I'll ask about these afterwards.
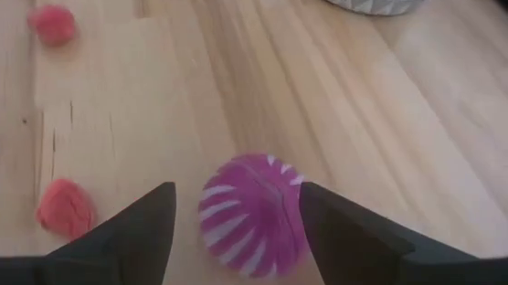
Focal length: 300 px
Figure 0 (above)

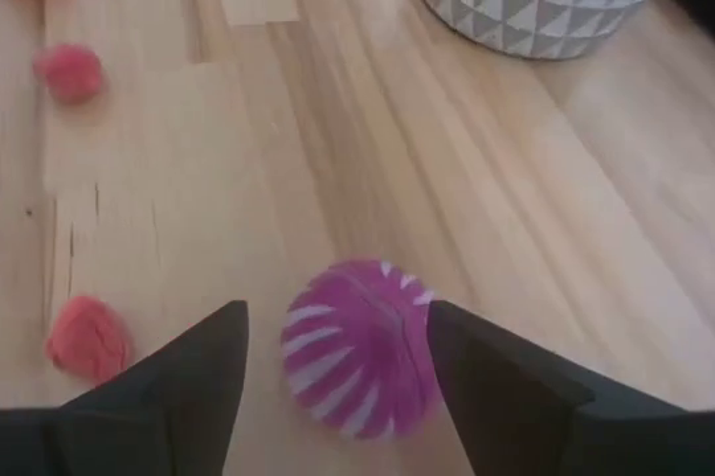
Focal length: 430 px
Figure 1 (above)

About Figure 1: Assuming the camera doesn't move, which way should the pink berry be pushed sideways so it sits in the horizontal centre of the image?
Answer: Right.
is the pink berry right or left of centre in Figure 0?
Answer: Left.
